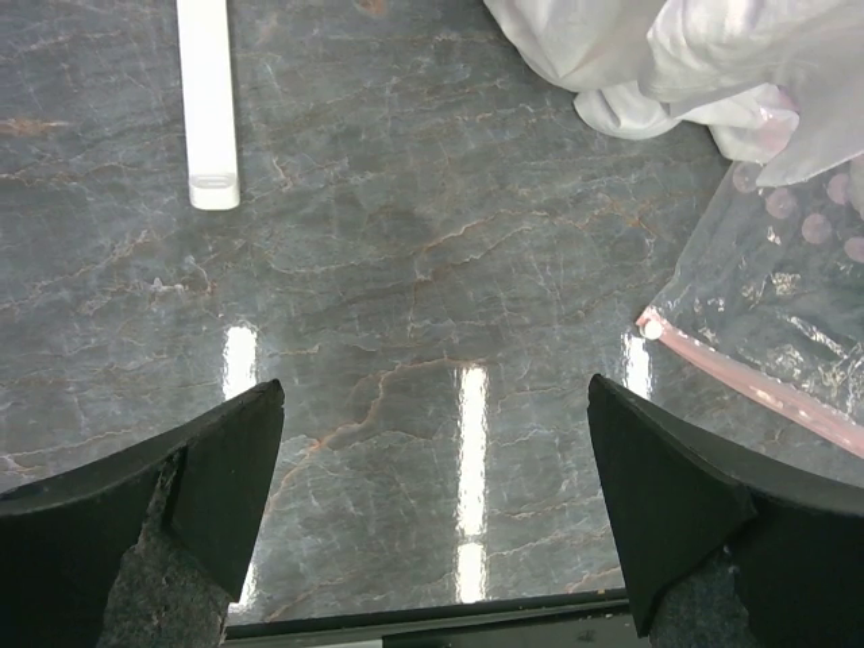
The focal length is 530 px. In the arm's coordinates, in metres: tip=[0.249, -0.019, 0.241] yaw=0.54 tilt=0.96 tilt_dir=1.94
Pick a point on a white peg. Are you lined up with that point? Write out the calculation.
White peg: pixel (207, 101)
Where the gripper would land, going straight down: (360, 371)
Gap right in the image ≈ -0.100 m
Gap up in the image ≈ 0.172 m
Image right, in the arm's axes = (cos(yaw), sin(yaw)) = (cos(0.54), sin(0.54)) = (0.858, 0.514)
Image up, in the arm's axes = (-sin(yaw), cos(yaw)) = (-0.514, 0.858)
Move = gap right × image right + gap up × image up = -0.100 × (0.858, 0.514) + 0.172 × (-0.514, 0.858) = (-0.174, 0.096) m
New position = tip + move = (0.249, -0.019) + (-0.174, 0.096) = (0.075, 0.077) m
Distance to move = √((-0.174)² + 0.096²) = 0.199 m
Lined up (within 0.02 m)? 0.199 ≥ 0.02, so no
